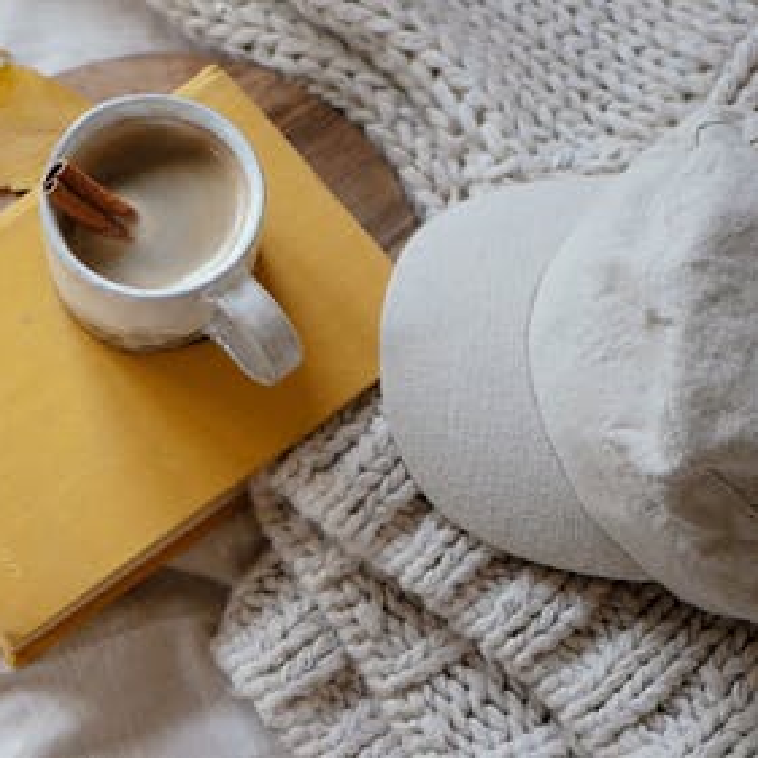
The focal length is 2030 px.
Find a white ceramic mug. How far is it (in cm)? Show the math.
Pixel: (192, 298)
Edges: (87, 111), (263, 384)
Size in pixels = √((263 − 87)² + (384 − 111)²) = 325 px
Real size ≈ 12.1 cm
Depth = focal length × real size ÷ size in pixels = 2030 × 12.1 ÷ 325 = 75.6 cm
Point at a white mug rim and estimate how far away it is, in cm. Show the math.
Pixel: (187, 117)
Edges: (55, 144), (260, 227)
Size in pixels = √((260 − 55)² + (227 − 144)²) = 221 px
Real size ≈ 8.4 cm
Depth = focal length × real size ÷ size in pixels = 2030 × 8.4 ÷ 221 = 77.2 cm
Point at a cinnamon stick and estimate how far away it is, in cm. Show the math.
Pixel: (87, 200)
Edges: (47, 173), (128, 230)
Size in pixels = √((128 − 47)² + (230 − 173)²) = 99 px
Real size ≈ 3.7 cm
Depth = focal length × real size ÷ size in pixels = 2030 × 3.7 ÷ 99 = 75.9 cm
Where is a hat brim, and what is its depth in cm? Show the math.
Pixel: (486, 376)
Edges: (462, 203), (513, 554)
Size in pixels = √((513 − 462)² + (554 − 203)²) = 355 px
Real size ≈ 13.9 cm
Depth = focal length × real size ÷ size in pixels = 2030 × 13.9 ÷ 355 = 79.5 cm
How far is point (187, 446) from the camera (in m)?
0.811
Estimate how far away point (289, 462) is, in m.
0.821
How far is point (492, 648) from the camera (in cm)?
79.9
